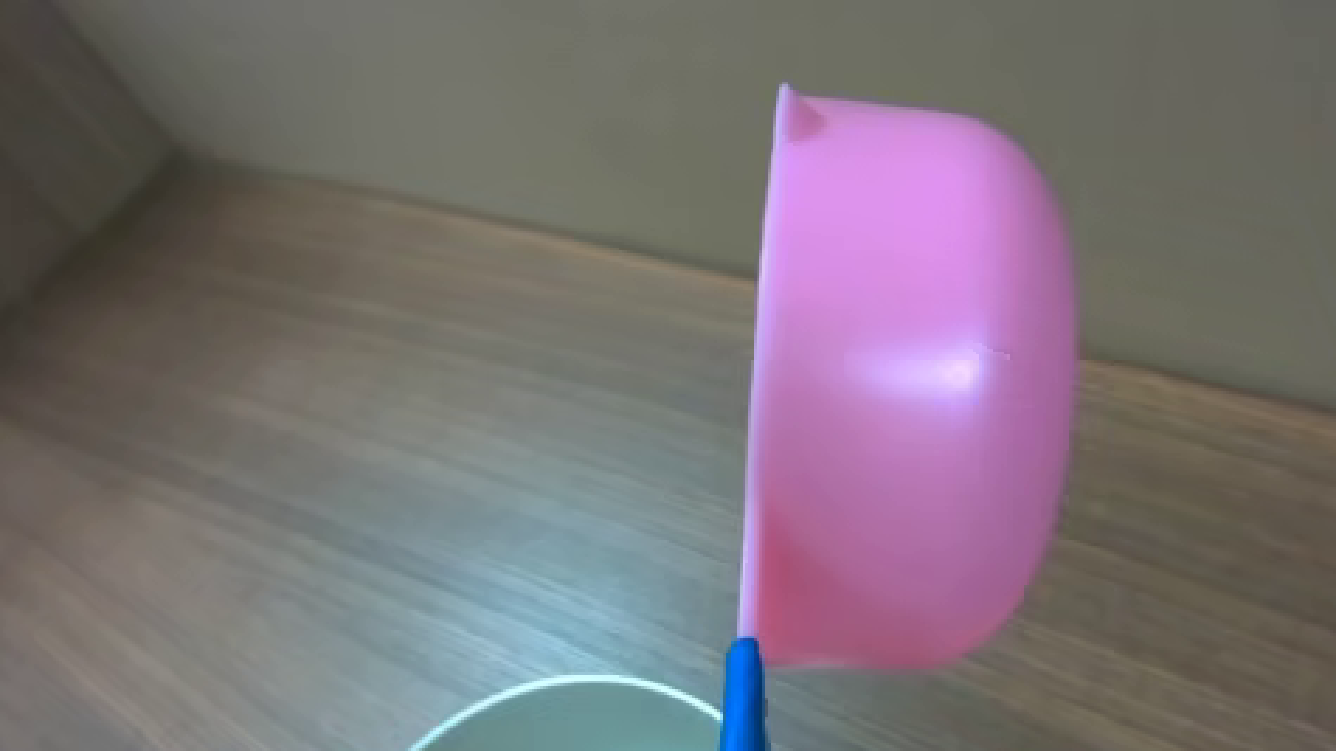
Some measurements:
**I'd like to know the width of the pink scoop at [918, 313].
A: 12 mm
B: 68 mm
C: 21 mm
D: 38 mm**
D

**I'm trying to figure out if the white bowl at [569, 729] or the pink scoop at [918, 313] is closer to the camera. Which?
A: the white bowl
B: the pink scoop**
B

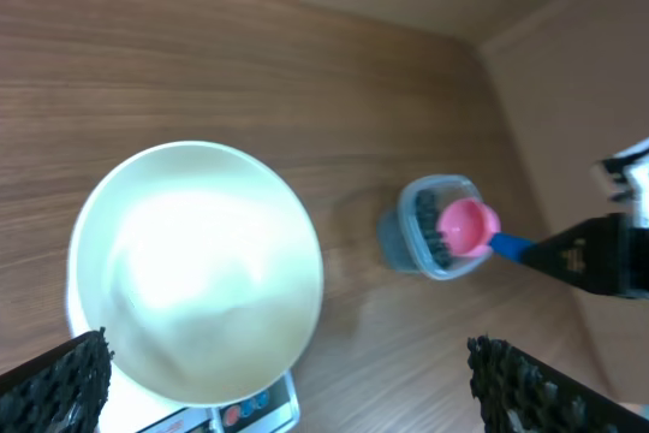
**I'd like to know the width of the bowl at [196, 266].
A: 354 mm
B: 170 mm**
B

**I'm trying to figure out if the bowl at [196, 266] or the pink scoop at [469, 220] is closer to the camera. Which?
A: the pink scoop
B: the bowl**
B

